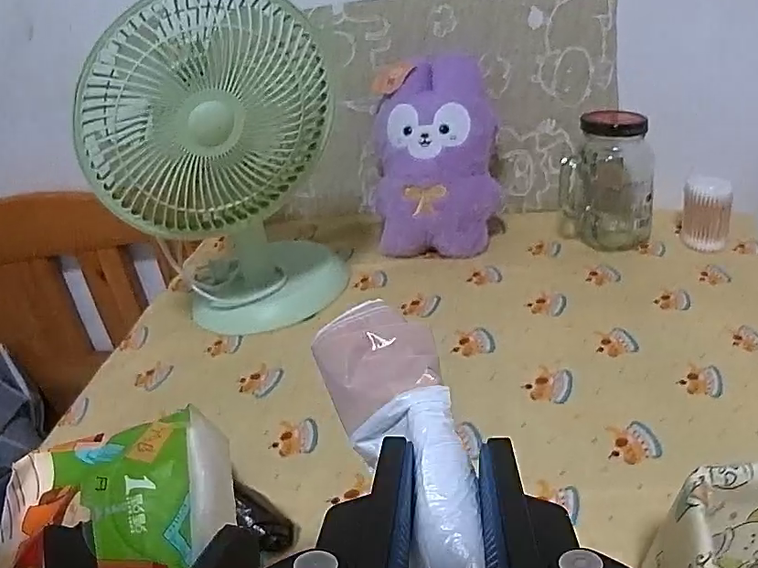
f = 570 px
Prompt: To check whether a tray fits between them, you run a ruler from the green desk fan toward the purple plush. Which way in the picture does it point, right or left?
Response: Right.

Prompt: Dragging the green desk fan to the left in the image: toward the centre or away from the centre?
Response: Away from the centre.

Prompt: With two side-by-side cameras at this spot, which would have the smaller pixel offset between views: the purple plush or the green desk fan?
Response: The purple plush.

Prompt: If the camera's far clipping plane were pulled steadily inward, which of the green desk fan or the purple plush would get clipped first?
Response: The purple plush.

